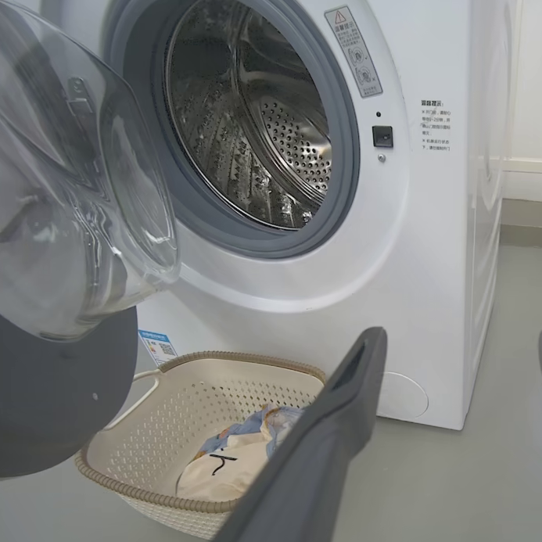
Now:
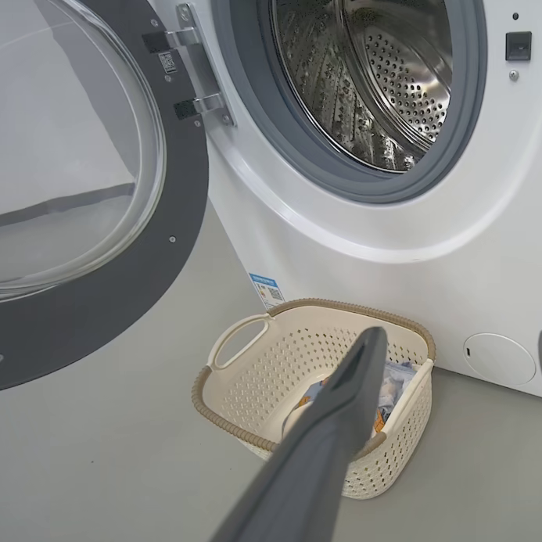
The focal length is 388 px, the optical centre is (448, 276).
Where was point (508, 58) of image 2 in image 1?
[376, 144]
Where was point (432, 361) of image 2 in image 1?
hidden
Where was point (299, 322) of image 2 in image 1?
[193, 376]
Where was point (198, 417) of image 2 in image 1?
[79, 481]
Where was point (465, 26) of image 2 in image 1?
[341, 118]
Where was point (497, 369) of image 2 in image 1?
[391, 405]
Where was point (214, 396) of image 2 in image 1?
[100, 458]
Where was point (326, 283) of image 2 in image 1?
[222, 335]
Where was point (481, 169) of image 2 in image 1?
[362, 229]
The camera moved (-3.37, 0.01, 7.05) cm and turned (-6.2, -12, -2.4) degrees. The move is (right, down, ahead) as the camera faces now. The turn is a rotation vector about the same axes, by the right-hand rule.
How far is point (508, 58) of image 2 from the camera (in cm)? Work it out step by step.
Same point in image 1: (376, 144)
Lens distortion: small
Corrected for the turn = (376, 144) rotated by (6.2, 12, 2.4) degrees = (463, 96)
Parallax in x = 463 − 508 = -45 px
Pixels from centre = 463 − 448 = 15 px
Depth = (focal length × move right − pixels from centre × move ahead) ÷ parallax = (388 × (-3.37) − 15 × 7.05) ÷ (-45) = (-1307.56 − 105.75) ÷ (-45) = -1413.31 ÷ (-45) = 31.4 cm
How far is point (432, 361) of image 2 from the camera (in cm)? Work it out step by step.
Same point in image 1: hidden, so can't triangulate
Depth by eye ≈ 45.3 cm
